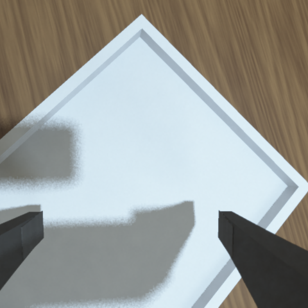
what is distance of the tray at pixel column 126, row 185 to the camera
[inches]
Roughly 7.3 inches.
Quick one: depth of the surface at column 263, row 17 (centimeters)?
That's 22.7 centimeters.
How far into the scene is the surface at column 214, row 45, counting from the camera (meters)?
Roughly 0.215 meters.
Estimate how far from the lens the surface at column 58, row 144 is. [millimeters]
The depth is 180 millimeters.
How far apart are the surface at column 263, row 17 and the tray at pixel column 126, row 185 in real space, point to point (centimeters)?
Just about 18.7 centimeters.
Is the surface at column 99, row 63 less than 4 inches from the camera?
no
